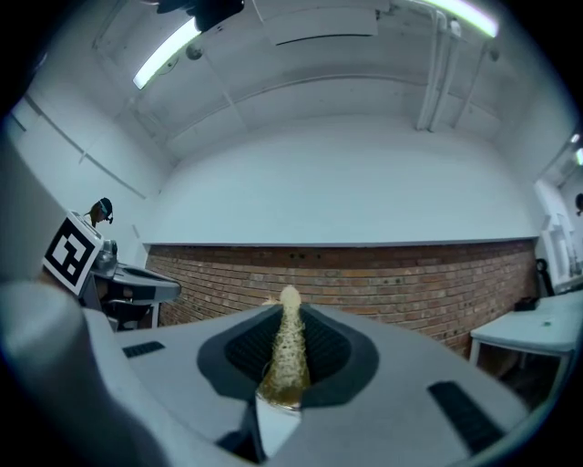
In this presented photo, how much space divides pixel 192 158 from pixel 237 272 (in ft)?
6.986

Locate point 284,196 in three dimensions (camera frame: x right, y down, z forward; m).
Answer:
(-0.062, -0.299, 1.021)

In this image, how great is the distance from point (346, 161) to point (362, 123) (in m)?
0.722

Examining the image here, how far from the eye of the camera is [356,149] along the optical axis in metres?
1.050

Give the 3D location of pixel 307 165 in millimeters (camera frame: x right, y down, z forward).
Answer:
(124, -597, 1091)

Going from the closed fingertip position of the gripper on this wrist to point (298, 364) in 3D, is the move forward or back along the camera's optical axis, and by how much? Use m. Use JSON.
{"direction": "back", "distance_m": 0.029}

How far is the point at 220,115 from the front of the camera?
4.480 feet

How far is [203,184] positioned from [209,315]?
1364mm

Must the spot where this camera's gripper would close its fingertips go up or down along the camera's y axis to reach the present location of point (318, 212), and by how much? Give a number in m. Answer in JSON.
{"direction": "up", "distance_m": 0.213}

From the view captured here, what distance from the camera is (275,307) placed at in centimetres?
10.5

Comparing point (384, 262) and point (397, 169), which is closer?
point (384, 262)

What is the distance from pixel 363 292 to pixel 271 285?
611 millimetres

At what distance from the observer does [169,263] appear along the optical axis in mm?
1279

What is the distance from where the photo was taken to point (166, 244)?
50.14 inches

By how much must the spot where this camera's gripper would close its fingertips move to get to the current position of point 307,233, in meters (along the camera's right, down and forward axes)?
(0.100, -0.071, 0.766)

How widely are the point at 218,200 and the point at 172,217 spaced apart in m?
0.754

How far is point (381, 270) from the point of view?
31.57 inches

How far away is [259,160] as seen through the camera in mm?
1271

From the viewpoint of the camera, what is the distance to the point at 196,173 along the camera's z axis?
154.3 centimetres

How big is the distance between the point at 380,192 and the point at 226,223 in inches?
47.24

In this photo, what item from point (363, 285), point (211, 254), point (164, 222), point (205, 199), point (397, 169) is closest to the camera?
point (363, 285)

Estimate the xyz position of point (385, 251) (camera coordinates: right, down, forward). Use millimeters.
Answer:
(635, 105, 836)

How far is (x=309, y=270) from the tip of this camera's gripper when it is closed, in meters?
0.840

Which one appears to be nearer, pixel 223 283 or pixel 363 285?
pixel 363 285

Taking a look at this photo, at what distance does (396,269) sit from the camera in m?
0.775

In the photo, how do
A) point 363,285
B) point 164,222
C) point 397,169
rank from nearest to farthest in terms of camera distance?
1. point 363,285
2. point 397,169
3. point 164,222
